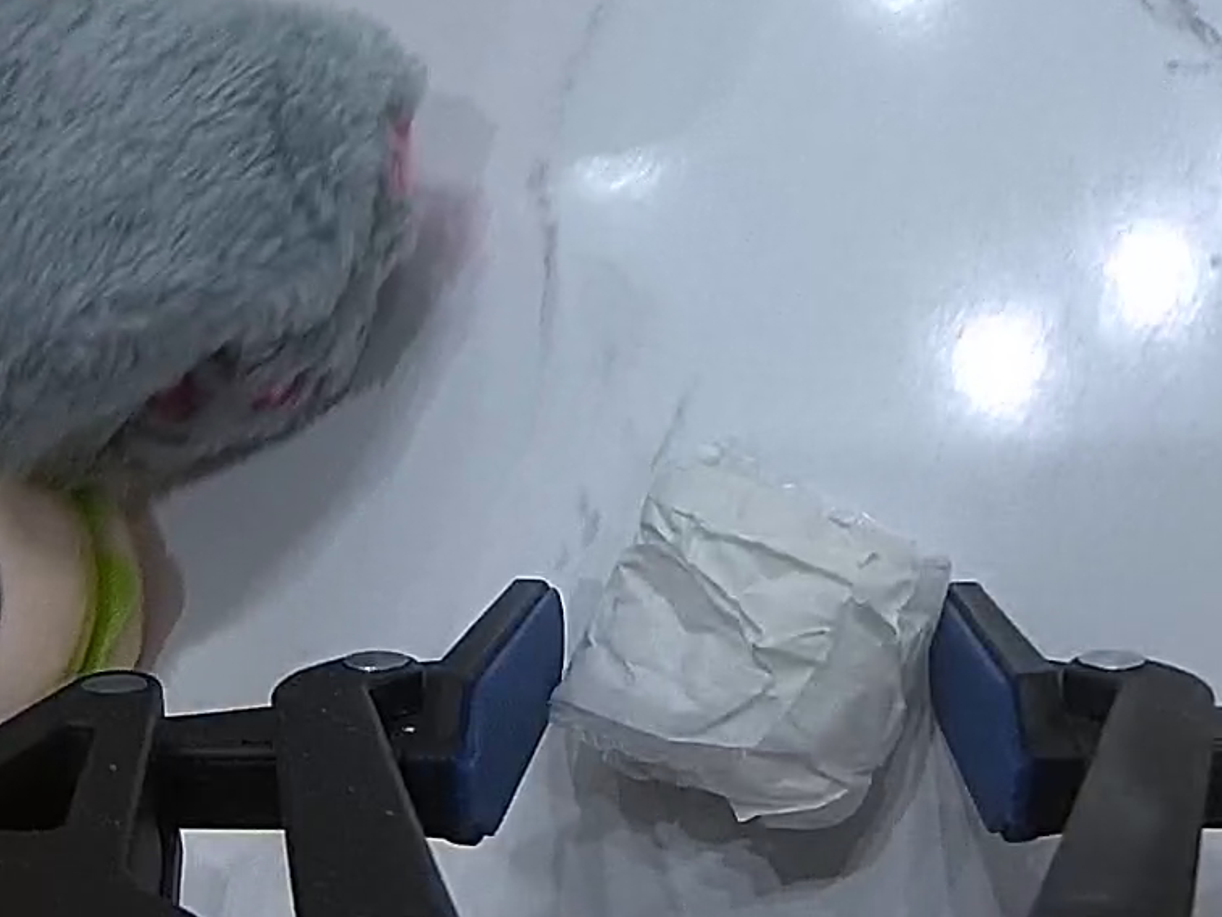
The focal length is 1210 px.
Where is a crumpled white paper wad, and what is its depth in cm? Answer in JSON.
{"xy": [756, 691], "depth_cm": 12.6}
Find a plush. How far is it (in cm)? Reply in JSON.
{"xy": [159, 207], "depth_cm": 15.8}
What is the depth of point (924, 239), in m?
0.193
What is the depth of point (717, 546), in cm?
13.5
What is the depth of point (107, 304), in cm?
15.3
